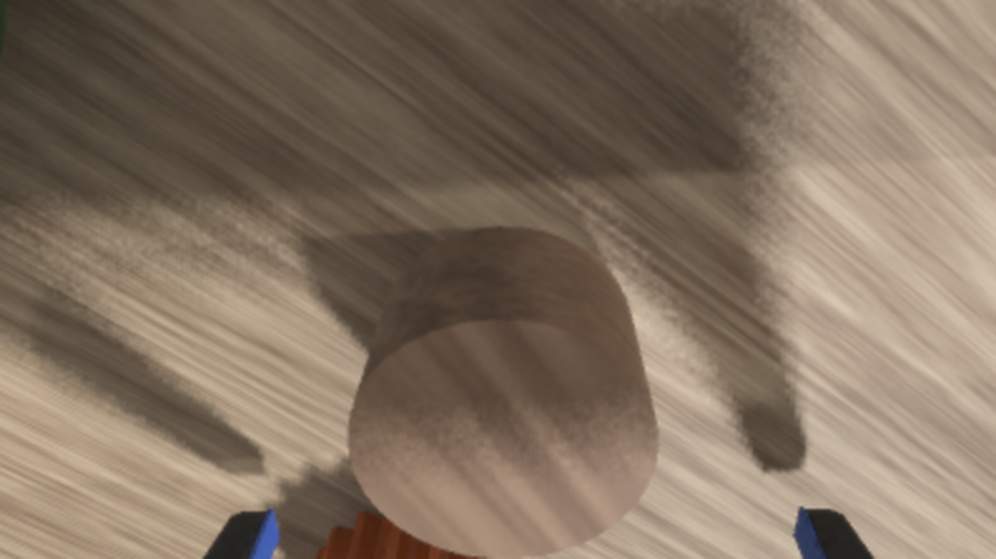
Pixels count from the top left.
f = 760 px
Give the along-axis distance from the fingertip plane to the spot at pixel 944,119. No need to be exact.

8 mm

Tell me the distance from the viewpoint to the spot at pixel 801,73. No need to be exact.

97 mm

What translation, sideways and vertical only, points the jaws at the cylinder? No need to be exact.

4 mm to the left and 38 mm up

